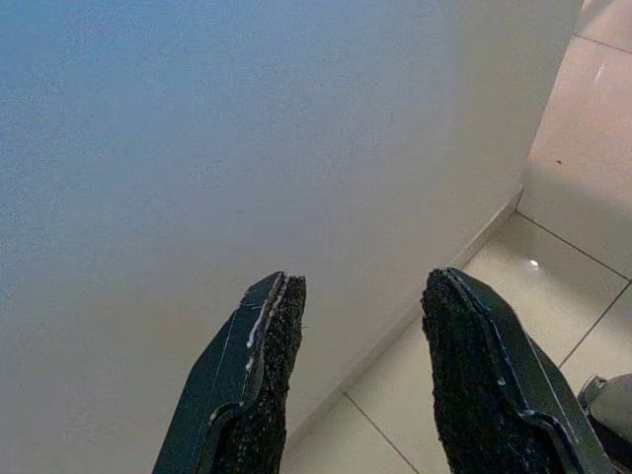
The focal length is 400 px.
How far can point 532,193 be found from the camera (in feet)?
3.042

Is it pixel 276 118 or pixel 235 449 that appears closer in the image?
pixel 235 449

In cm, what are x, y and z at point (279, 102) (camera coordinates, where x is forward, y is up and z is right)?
(27.5, 9.2, -2.7)

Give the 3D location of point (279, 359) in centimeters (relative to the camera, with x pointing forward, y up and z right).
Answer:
(8.7, -2.7, -0.9)

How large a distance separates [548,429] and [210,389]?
5.4 cm

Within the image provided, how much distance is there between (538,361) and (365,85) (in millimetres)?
299

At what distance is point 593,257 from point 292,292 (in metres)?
0.967

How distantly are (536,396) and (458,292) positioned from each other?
2.8 centimetres

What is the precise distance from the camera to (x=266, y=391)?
76 millimetres

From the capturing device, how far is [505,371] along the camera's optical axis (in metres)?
0.069

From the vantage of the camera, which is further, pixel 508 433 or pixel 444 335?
pixel 444 335

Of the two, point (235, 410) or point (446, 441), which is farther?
point (446, 441)

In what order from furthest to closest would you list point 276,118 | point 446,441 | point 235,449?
point 276,118
point 446,441
point 235,449

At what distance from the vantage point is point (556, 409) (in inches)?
2.48

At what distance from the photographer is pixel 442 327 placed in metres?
0.096

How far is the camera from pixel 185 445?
0.200 ft

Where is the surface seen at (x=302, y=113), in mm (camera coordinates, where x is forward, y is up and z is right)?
(296, 90, -12)

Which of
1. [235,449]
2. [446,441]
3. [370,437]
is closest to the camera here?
[235,449]

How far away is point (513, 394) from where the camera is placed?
0.066 meters

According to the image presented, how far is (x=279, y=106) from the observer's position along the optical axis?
27.7cm

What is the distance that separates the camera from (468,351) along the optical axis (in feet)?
0.263
